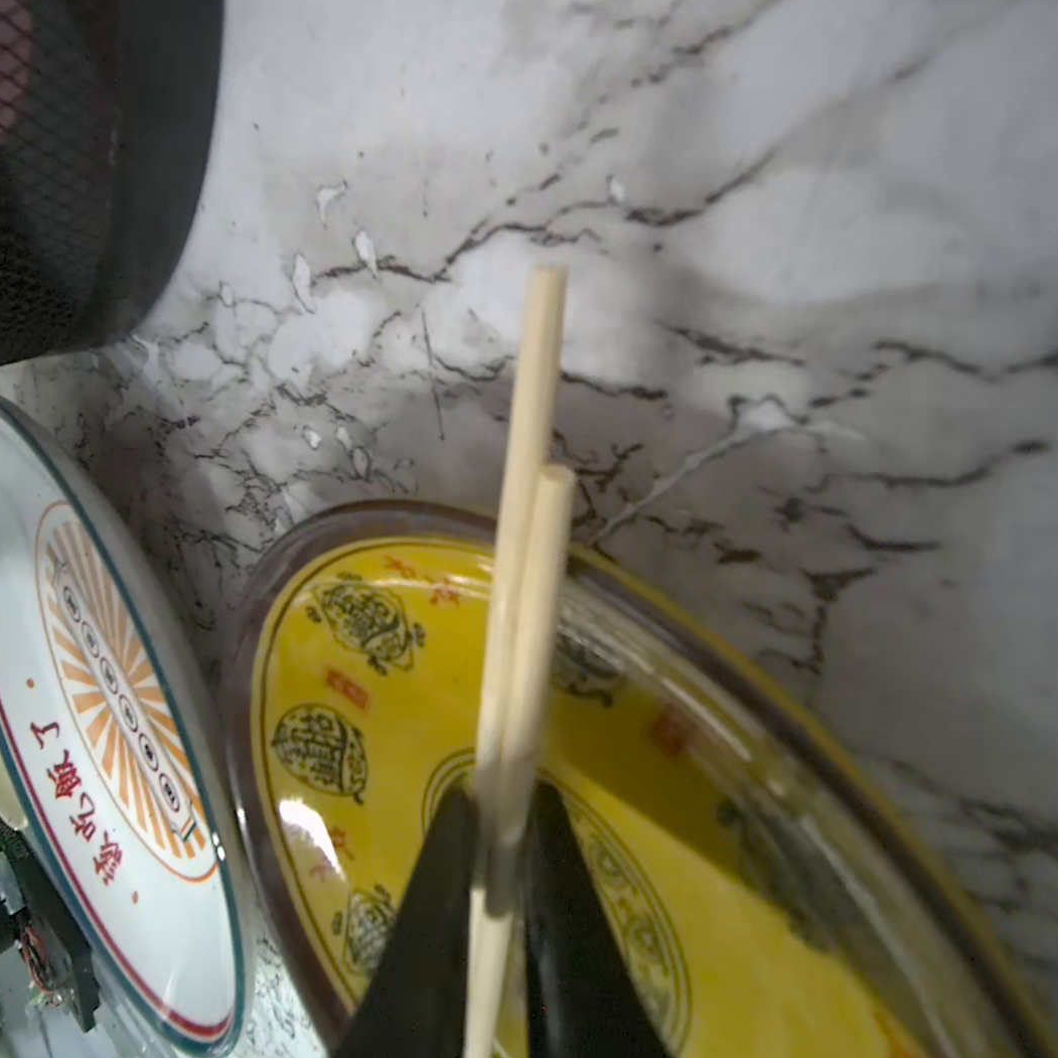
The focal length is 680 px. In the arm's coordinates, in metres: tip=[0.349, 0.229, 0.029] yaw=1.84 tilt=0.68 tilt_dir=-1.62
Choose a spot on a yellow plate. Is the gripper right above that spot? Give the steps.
Yellow plate: at (802, 944)
Where the gripper would land: (560, 773)
Gap right in the picture ≈ 0.037 m
Gap up in the picture ≈ -0.004 m
Picture right, in the arm's axes = (cos(yaw), sin(yaw)) = (cos(1.84), sin(1.84)) = (-0.266, 0.964)
Picture up, in the arm's axes = (-sin(yaw), cos(yaw)) = (-0.964, -0.266)
Move = gap right × picture right + gap up × picture up = 0.037 × (-0.266, 0.964) + (-0.004) × (-0.964, -0.266) = (-0.006, 0.037) m
New position = tip + move = (0.349, 0.229) + (-0.006, 0.037) = (0.343, 0.266) m
Distance to move = √((-0.006)² + 0.037²) = 0.037 m
Lined up (within 0.02 m)? 0.037 ≥ 0.02, so no
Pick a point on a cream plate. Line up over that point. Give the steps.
Cream plate: at (85, 667)
Where the gripper would land: (560, 773)
Gap right in the picture ≈ -0.205 m
Gap up in the picture ≈ -0.064 m, after correcting for the viewing angle (in raw pixels, the point is above the landing spot)
Picture right, in the arm's axes = (cos(yaw), sin(yaw)) = (cos(1.84), sin(1.84)) = (-0.266, 0.964)
Picture up, in the arm's axes = (-sin(yaw), cos(yaw)) = (-0.964, -0.266)
Move = gap right × picture right + gap up × picture up = -0.205 × (-0.266, 0.964) + (-0.064) × (-0.964, -0.266) = (0.116, -0.181) m
New position = tip + move = (0.349, 0.229) + (0.116, -0.181) = (0.465, 0.048) m
Distance to move = √(0.116² + (-0.181)²) = 0.215 m
Already lined up (within 0.02 m)? 0.215 ≥ 0.02, so no
